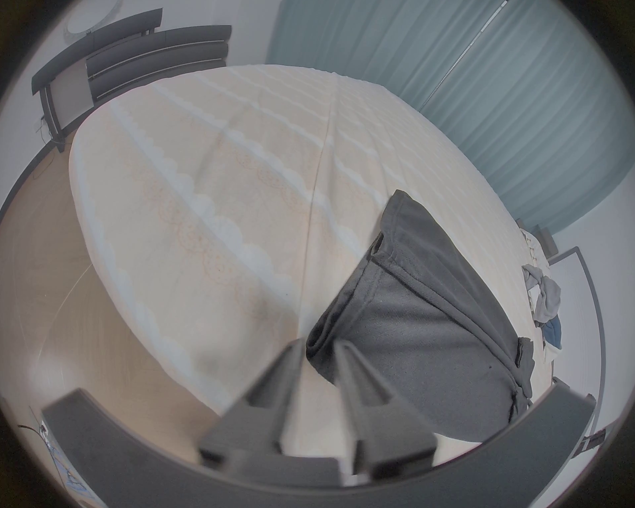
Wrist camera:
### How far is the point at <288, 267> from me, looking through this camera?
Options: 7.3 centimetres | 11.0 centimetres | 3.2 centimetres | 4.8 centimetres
11.0 centimetres

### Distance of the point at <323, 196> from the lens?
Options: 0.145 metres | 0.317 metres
0.145 metres

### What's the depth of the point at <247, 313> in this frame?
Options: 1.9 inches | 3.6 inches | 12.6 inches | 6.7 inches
3.6 inches

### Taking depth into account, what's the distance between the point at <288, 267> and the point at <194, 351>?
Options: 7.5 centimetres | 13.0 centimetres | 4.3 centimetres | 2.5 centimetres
7.5 centimetres

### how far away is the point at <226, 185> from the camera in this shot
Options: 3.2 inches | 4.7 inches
4.7 inches

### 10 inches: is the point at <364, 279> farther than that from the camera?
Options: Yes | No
No

